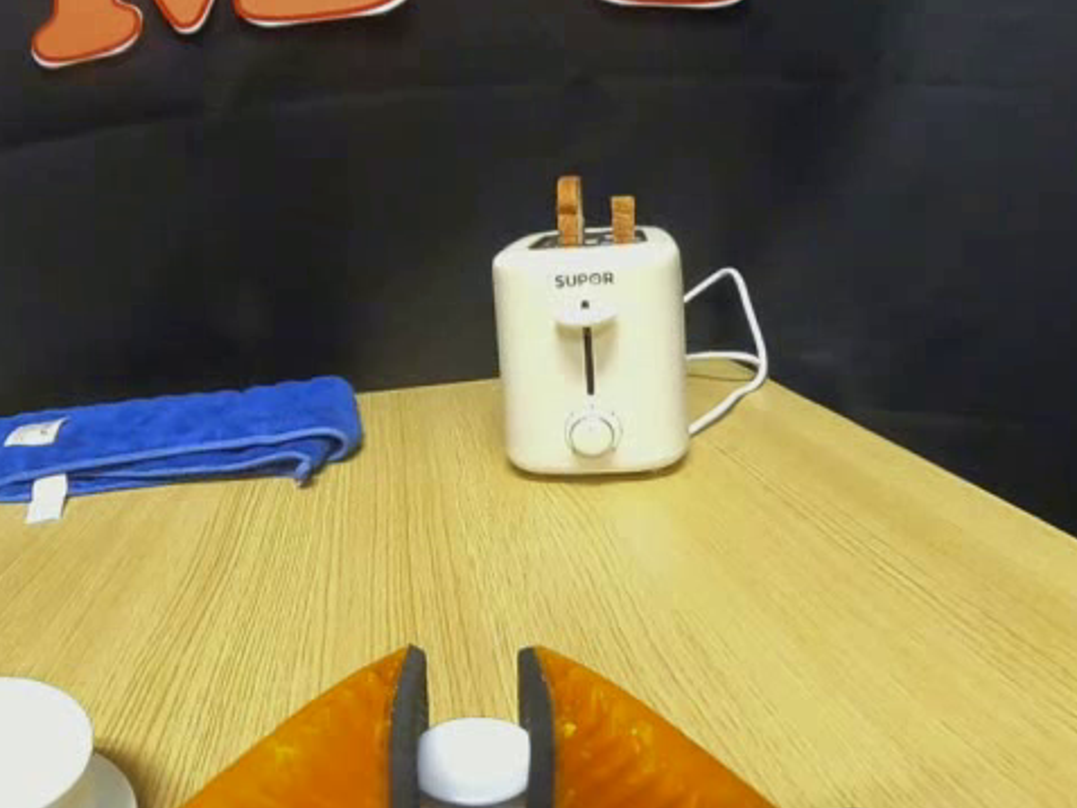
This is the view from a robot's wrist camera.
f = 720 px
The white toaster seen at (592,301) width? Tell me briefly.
I'd estimate 12.0 cm.
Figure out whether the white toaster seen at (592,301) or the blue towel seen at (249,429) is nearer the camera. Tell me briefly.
Pretty sure it's the white toaster.
